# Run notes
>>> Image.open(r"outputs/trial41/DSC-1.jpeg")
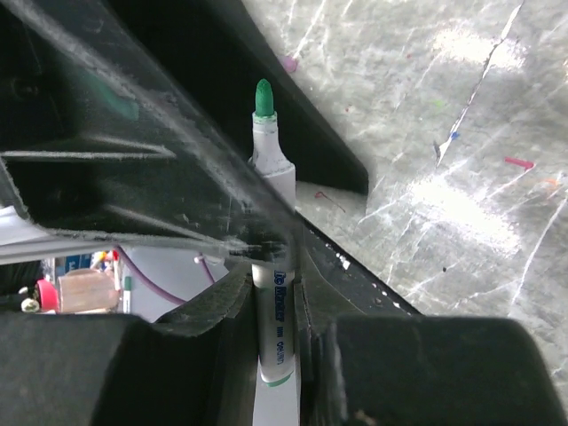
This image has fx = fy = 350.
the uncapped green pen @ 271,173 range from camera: 8.7 cm
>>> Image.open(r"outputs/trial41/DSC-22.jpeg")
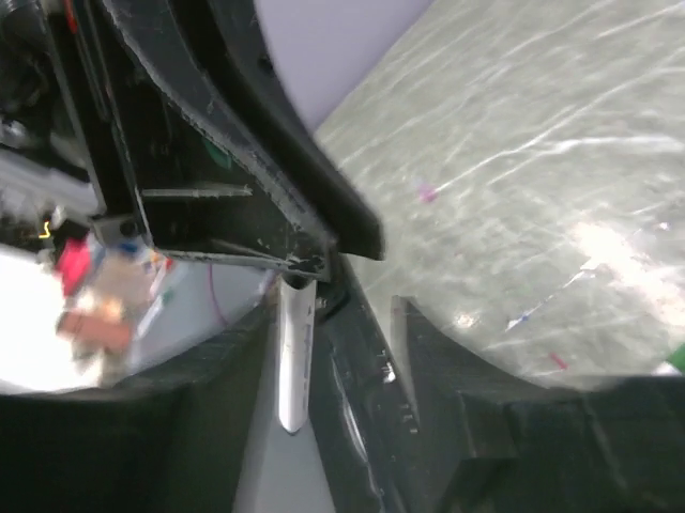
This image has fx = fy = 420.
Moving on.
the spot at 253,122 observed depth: 13.1 cm
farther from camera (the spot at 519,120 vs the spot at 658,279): the spot at 519,120
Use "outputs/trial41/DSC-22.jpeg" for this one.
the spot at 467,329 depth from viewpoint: 39.1 cm
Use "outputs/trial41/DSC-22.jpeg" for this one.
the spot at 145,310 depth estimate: 89.7 cm
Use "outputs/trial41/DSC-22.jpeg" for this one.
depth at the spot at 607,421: 3.2 cm
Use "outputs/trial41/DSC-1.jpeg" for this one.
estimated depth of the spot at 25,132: 8.8 cm
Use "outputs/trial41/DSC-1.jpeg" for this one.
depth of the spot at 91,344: 3.3 cm
